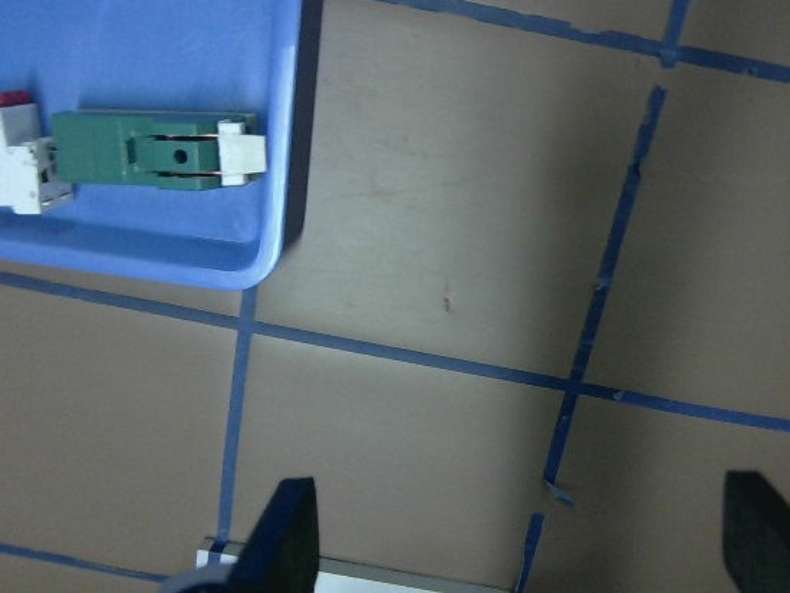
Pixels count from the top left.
How far ahead of the fingertips is the red cap at (10, 98), measured along the gripper's pointing direction?

The red cap at (10, 98): 27.5 cm.

How far must the arm move sideways so the gripper is aligned with the red cap at (10, 98)?

30.2 cm left, roughly.

